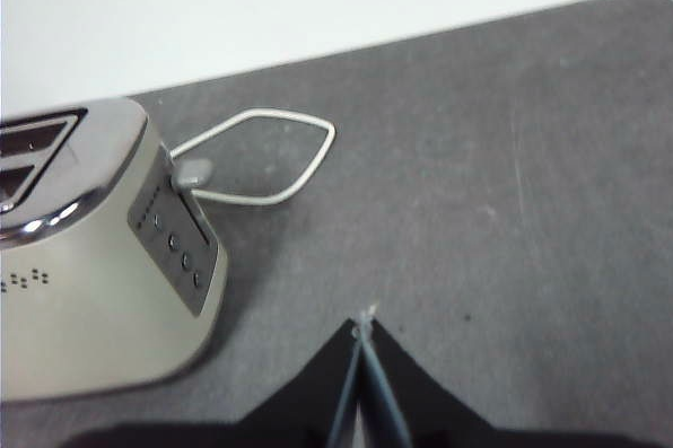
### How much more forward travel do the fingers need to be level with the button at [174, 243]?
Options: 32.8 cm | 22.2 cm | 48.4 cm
22.2 cm

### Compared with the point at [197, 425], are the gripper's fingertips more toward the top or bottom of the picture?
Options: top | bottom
top

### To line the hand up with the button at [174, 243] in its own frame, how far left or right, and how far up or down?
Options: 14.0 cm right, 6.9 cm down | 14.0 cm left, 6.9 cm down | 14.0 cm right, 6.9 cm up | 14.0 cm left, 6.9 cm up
14.0 cm left, 6.9 cm down

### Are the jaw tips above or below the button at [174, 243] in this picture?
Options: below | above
below

